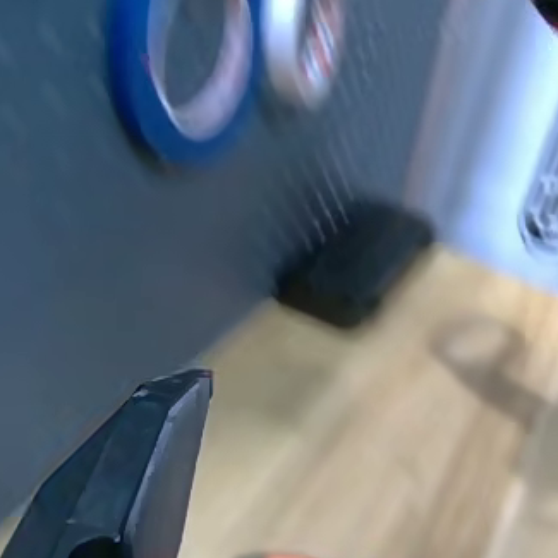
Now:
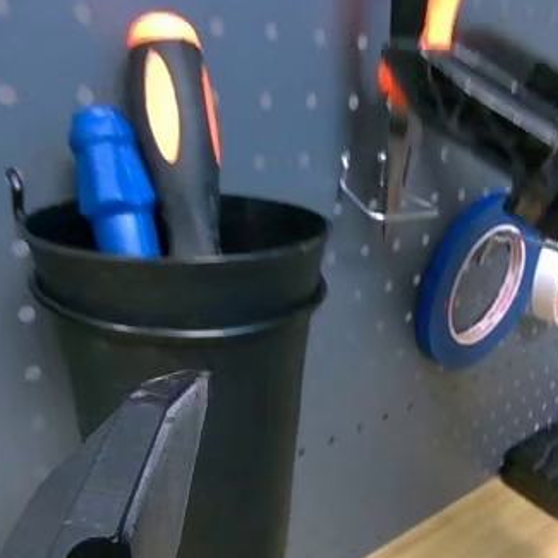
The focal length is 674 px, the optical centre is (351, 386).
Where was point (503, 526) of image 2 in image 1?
[291, 354]
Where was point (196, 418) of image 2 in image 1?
on the gripper
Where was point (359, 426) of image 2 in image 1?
[70, 250]
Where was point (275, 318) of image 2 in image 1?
out of view
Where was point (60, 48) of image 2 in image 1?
out of view
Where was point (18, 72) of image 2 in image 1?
out of view
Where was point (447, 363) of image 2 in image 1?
[171, 155]
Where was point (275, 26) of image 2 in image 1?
out of view
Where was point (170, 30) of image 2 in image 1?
out of view
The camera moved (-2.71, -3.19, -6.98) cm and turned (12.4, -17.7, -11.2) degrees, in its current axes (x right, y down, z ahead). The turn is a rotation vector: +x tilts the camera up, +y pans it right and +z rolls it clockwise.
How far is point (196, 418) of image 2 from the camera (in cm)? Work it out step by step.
Match in image 1: it moves with the camera, so can't triangulate
Estimated depth ≈ 11.5 cm
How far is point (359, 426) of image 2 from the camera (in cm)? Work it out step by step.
Match in image 1: (70, 250)
Lens distortion: small
With the camera's turn undone = (70, 250) rotated by (-12.4, 17.7, 11.2) degrees = (311, 374)
Disparity in y = 374 - 426 = -52 px
Pixels from centre = 374 - 386 = -12 px
Depth = (focal length * move down - pixels from centre * move ahead) / disparity = (674 * (-3.19) - (-12) * (-6.98)) / (-52) = (-2150.06 - 83.76) / (-52) = -2233.82 / (-52) = 43.0 cm
